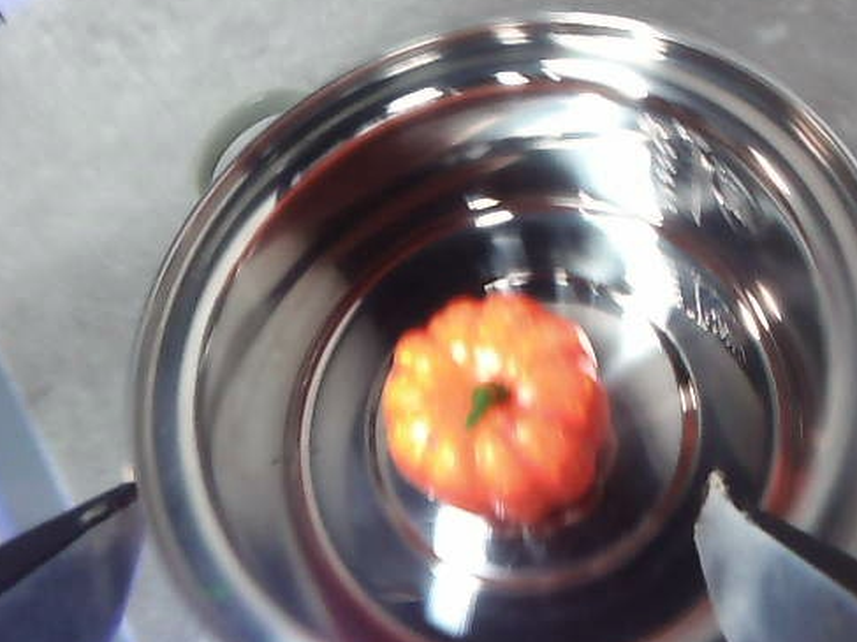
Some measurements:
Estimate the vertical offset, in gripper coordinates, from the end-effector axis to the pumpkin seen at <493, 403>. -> 3.8 cm down.
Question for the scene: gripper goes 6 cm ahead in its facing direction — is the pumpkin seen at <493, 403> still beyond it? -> Yes.
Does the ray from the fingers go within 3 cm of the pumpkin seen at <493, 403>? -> No.
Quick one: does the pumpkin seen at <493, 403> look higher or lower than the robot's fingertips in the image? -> Higher.
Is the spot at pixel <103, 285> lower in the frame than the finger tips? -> No.
